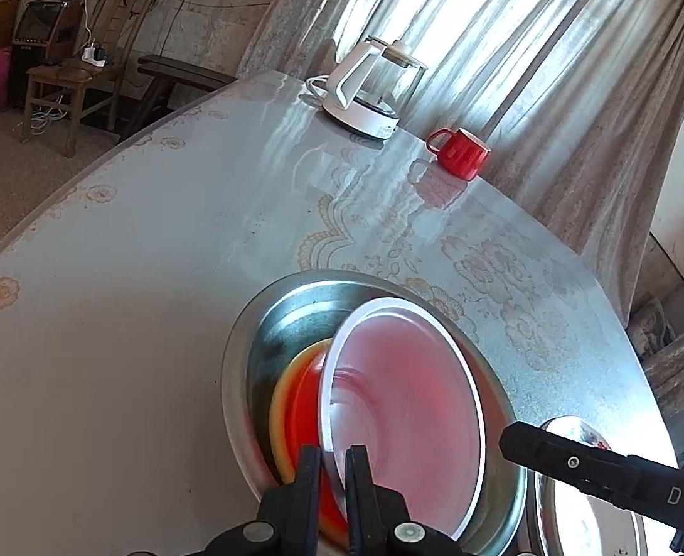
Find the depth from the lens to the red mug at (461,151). 71.1 centimetres.
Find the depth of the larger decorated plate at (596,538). 21.9 centimetres.
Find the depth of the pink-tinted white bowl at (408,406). 19.0 centimetres.
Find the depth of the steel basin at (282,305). 18.2 centimetres.
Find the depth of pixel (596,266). 173.8 centimetres.
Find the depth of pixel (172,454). 15.5 centimetres.
